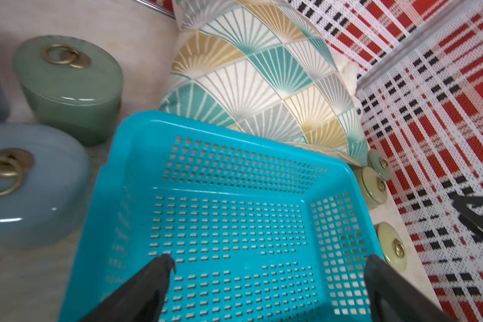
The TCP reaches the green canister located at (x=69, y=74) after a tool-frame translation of 0.181 m left, 0.062 m up and 0.136 m forward.
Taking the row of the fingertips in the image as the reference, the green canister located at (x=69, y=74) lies above it.
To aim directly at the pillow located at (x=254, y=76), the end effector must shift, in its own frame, up.
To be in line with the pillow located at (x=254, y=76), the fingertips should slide 0.012 m left.
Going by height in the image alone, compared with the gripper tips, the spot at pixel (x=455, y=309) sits lower.
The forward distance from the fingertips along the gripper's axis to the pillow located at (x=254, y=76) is 0.213 m.
